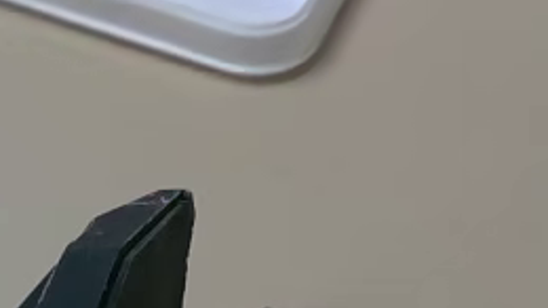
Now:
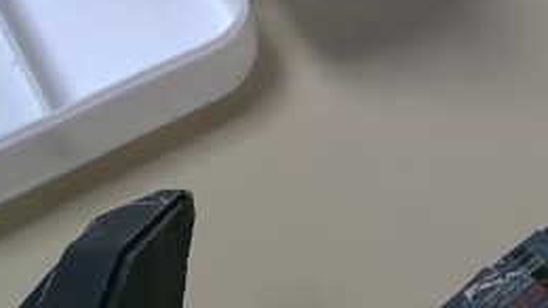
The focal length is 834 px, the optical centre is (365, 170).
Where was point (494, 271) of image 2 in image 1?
out of view
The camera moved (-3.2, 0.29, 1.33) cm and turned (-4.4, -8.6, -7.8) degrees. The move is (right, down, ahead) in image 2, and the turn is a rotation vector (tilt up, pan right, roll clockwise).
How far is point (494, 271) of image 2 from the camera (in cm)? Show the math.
Match in image 1: out of view, so can't triangulate
Estimated depth ≈ 15.0 cm
